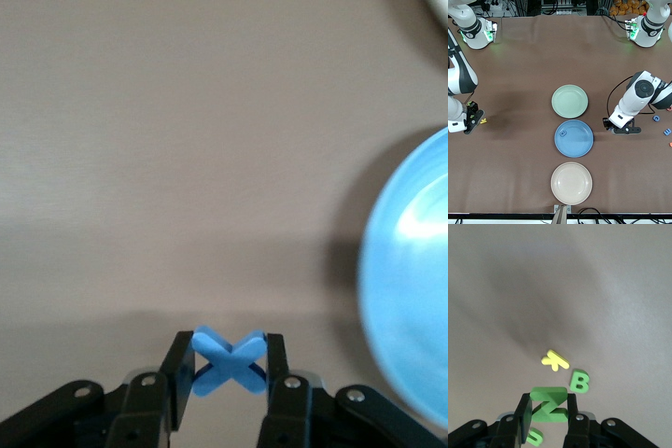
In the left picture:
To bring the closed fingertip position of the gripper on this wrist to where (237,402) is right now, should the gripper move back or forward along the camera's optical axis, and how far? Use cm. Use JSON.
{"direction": "forward", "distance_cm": 5.6}

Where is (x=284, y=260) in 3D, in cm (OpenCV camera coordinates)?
(3.7, 2.3, 22.1)

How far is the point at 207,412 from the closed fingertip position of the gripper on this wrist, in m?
0.075

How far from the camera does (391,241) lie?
0.709 feet

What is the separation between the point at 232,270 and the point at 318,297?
57mm

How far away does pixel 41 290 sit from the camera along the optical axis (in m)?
0.212

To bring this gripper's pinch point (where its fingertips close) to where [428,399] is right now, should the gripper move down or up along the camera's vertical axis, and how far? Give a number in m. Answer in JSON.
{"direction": "down", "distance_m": 0.042}

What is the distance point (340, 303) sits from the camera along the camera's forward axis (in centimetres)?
22.4

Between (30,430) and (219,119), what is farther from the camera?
(219,119)

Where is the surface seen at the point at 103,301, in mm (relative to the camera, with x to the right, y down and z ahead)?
(-70, 45, 215)

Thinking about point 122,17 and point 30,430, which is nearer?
point 30,430

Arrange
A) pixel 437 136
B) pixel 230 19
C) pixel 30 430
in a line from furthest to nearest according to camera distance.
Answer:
pixel 230 19 → pixel 437 136 → pixel 30 430

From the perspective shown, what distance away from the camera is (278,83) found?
0.725 feet

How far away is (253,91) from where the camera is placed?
0.220m

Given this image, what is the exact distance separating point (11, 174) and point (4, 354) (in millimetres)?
101

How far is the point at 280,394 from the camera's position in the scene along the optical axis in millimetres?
112

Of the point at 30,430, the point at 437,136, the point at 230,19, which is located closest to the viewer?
the point at 30,430

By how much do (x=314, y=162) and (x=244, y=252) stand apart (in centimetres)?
7.1

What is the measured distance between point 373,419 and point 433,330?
0.520 ft

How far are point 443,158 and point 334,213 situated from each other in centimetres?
7.6

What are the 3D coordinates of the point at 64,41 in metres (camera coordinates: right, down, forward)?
(-0.090, -0.104, 0.213)

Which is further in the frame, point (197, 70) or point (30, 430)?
point (197, 70)

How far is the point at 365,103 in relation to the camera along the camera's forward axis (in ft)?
0.737

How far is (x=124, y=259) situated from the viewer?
215mm

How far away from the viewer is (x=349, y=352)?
0.224 m

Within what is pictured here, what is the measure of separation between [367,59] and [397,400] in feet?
0.731

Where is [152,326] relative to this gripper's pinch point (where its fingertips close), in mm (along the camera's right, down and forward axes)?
(-44, -4, 52)
